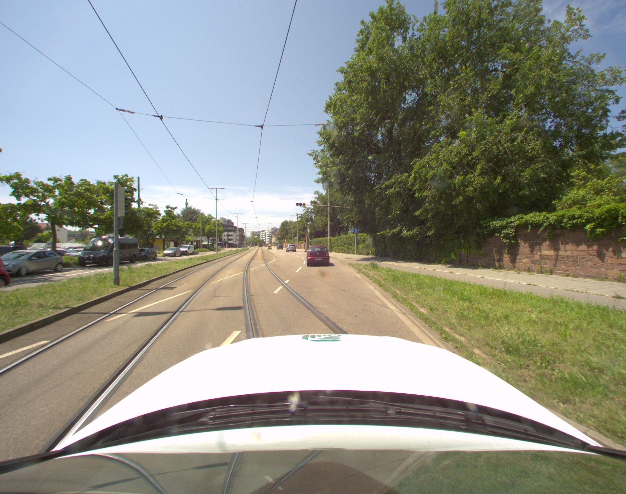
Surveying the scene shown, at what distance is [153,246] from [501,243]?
71.7 m

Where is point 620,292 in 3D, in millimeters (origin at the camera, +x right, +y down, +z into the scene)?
(8237, 1201, 6376)

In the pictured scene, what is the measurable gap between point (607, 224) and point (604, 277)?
1723 millimetres

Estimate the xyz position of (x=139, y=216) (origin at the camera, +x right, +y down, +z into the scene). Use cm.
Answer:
(-2014, -349, 2880)

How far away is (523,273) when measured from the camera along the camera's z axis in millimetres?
10040

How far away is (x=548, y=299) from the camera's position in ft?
17.5

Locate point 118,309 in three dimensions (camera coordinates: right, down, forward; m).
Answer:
(-5.00, 1.58, 6.44)

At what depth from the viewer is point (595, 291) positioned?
21.7ft

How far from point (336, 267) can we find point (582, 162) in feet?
45.2

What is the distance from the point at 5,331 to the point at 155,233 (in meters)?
49.4

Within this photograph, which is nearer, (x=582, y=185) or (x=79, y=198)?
(x=79, y=198)

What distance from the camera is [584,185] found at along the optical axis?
42.8 metres

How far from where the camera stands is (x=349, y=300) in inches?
265

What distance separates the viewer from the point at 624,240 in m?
7.48

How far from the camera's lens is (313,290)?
848cm

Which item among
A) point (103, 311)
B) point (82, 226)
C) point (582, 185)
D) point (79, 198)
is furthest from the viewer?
point (582, 185)

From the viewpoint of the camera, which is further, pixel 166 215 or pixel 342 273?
pixel 166 215

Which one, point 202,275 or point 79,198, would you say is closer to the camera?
point 202,275

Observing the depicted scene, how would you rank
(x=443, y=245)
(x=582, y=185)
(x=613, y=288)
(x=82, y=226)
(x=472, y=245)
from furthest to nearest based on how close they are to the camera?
1. (x=582, y=185)
2. (x=82, y=226)
3. (x=443, y=245)
4. (x=472, y=245)
5. (x=613, y=288)

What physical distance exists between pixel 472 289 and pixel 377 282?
2.99m

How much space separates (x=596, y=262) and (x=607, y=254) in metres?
0.41

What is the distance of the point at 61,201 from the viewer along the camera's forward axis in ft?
63.8

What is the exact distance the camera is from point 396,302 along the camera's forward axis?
19.9 feet
